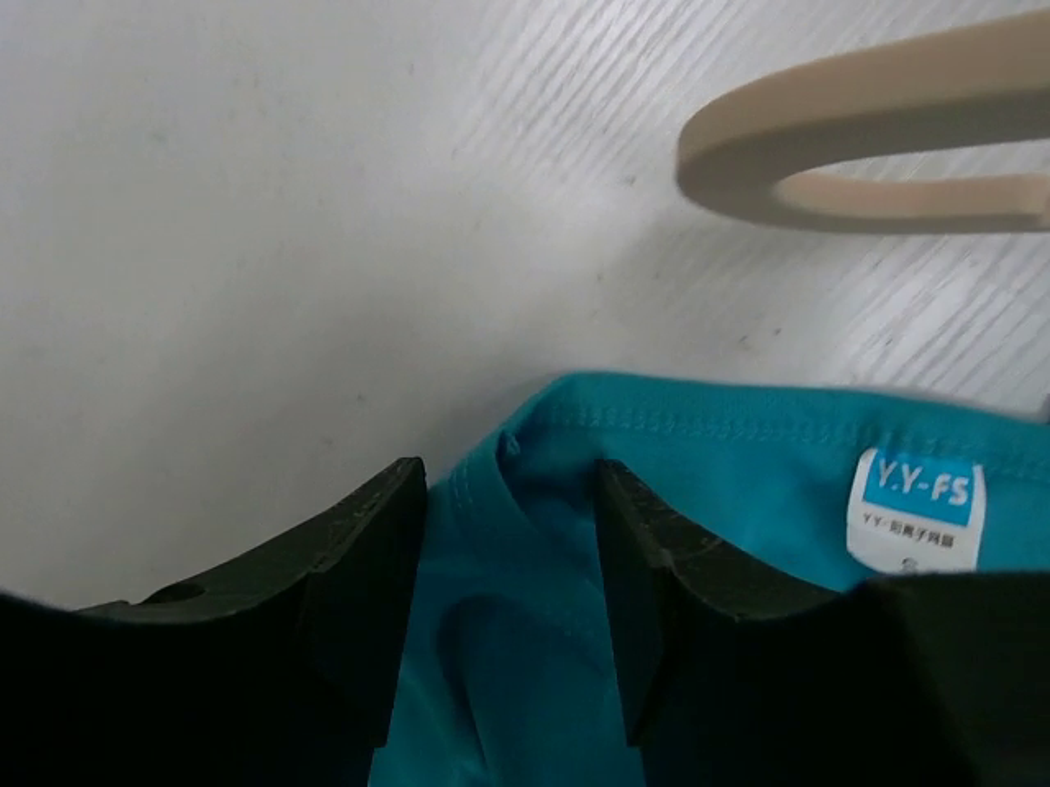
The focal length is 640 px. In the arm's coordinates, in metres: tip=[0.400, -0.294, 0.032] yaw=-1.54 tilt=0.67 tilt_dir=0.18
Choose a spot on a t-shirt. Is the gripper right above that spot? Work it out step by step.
T-shirt: at (509, 700)
Spot straight below the gripper: (504, 472)
Offset right in the image ≈ 0.000 m
Offset up in the image ≈ -0.059 m
Image right, in the arm's axes = (cos(yaw), sin(yaw)) = (cos(-1.54), sin(-1.54)) = (0.031, -1.000)
Image up, in the arm's axes = (-sin(yaw), cos(yaw)) = (1.000, 0.031)
Move = offset right × image right + offset up × image up = 0.000 × (0.031, -1.000) + (-0.059) × (1.000, 0.031) = (-0.059, -0.002) m
Target = tip + move = (0.400, -0.294) + (-0.059, -0.002) = (0.341, -0.296) m
Distance to move = √((-0.059)² + (-0.002)²) = 0.059 m
Lined up (within 0.02 m)? 0.059 ≥ 0.02, so no
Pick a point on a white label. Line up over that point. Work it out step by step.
White label: at (916, 507)
Spot straight below the gripper: (504, 472)
Offset right in the image ≈ 0.091 m
Offset up in the image ≈ -0.005 m
Image right, in the arm's axes = (cos(yaw), sin(yaw)) = (cos(-1.54), sin(-1.54)) = (0.031, -1.000)
Image up, in the arm's axes = (-sin(yaw), cos(yaw)) = (1.000, 0.031)
Move = offset right × image right + offset up × image up = 0.091 × (0.031, -1.000) + (-0.005) × (1.000, 0.031) = (-0.002, -0.091) m
Target = tip + move = (0.400, -0.294) + (-0.002, -0.091) = (0.398, -0.385) m
Distance to move = √((-0.002)² + (-0.091)²) = 0.091 m
Lined up already (within 0.02 m)? 0.091 ≥ 0.02, so no
